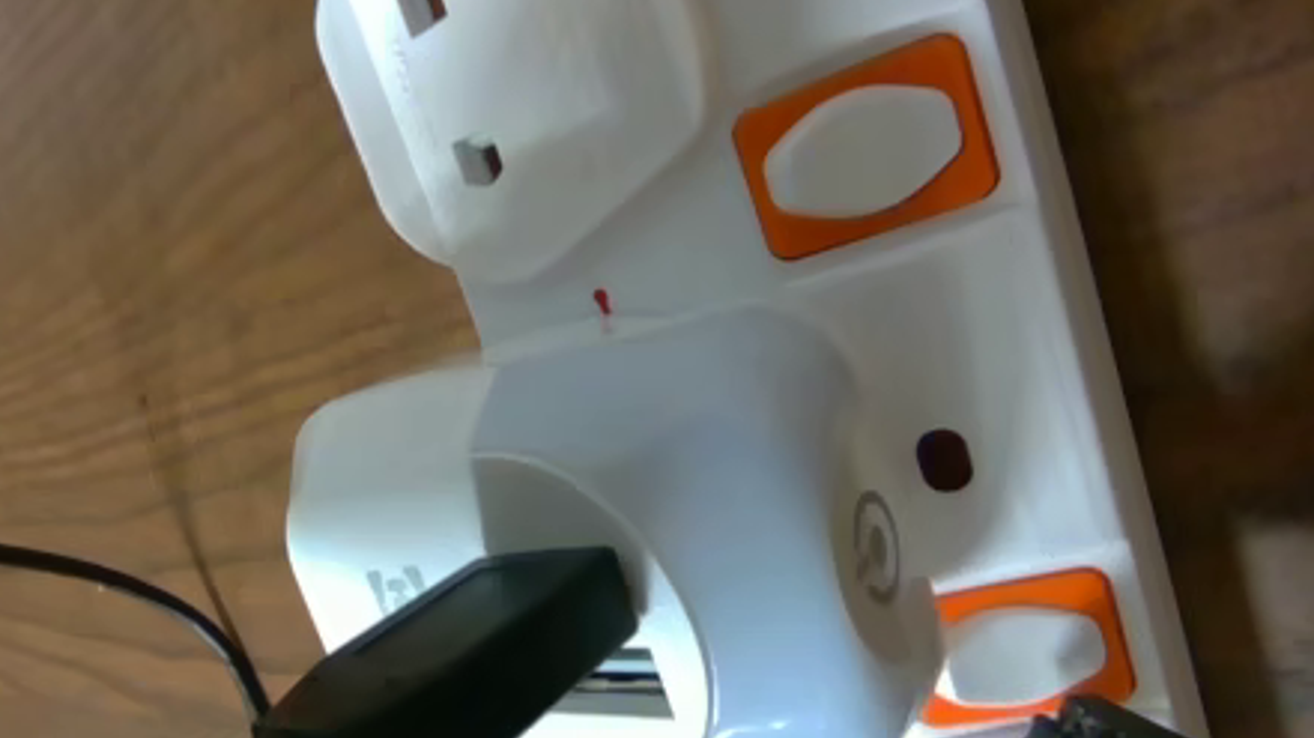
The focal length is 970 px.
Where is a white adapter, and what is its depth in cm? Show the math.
Pixel: (697, 115)
Endpoints: (297, 454), (1133, 454)
Size in the image = 1133 − 297 = 836 px
Actual size ≈ 8.8 cm
Distance = focal length × actual size / size in the image = 970 × 8.8 / 836 = 10.2 cm
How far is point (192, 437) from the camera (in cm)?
22.3
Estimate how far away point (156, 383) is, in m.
0.22
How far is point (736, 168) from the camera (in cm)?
9.6
